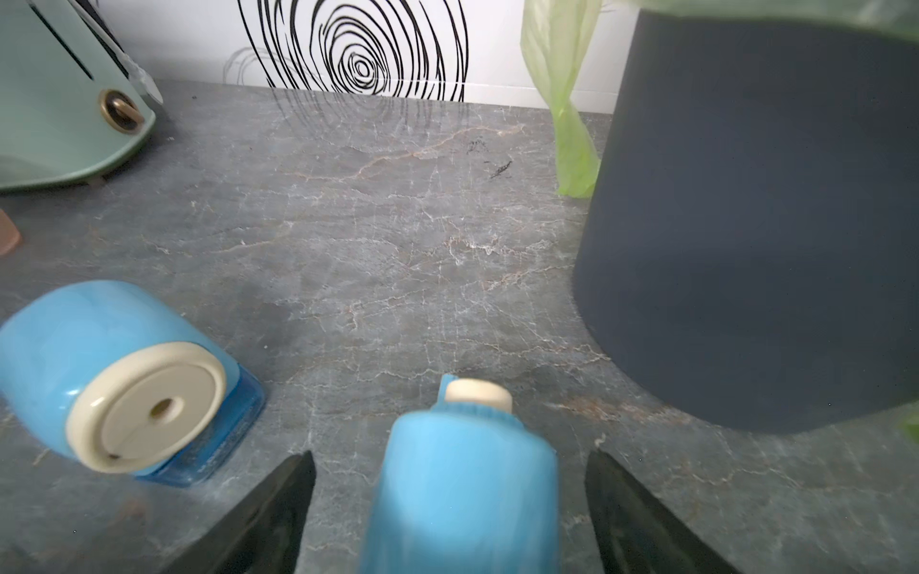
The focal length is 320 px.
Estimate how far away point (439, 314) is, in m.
0.217
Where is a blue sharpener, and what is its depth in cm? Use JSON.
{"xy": [462, 487], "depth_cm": 8.4}
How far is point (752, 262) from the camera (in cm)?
9.3
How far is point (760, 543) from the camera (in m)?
0.139
